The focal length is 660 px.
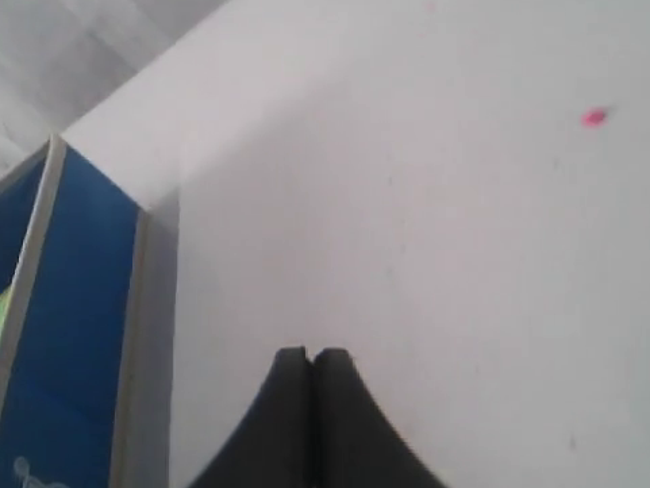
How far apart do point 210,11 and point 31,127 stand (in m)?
0.314

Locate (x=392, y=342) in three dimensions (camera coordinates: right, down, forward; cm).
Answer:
(3.1, 4.5, 30.6)

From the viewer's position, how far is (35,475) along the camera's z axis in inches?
12.63

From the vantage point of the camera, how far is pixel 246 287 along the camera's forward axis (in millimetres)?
394

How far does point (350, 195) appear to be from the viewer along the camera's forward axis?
0.384 metres

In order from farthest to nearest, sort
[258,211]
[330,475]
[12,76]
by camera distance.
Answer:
[12,76]
[258,211]
[330,475]

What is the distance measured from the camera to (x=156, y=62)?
0.724m

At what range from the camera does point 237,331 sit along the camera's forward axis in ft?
1.234

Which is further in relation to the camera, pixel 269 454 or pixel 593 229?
pixel 593 229

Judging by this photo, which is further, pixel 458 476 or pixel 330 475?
pixel 458 476

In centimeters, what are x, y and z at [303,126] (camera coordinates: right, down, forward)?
(-1.5, -8.1, 45.7)

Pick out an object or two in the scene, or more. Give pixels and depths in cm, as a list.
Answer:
- blue box (75, 331): 39.7 cm

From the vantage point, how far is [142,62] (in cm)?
85.8

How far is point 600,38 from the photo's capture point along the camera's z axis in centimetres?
33.6

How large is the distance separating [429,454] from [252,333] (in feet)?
0.444

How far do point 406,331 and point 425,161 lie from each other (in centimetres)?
10.3

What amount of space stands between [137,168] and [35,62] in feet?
1.237

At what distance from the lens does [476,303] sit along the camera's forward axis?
29.2 cm
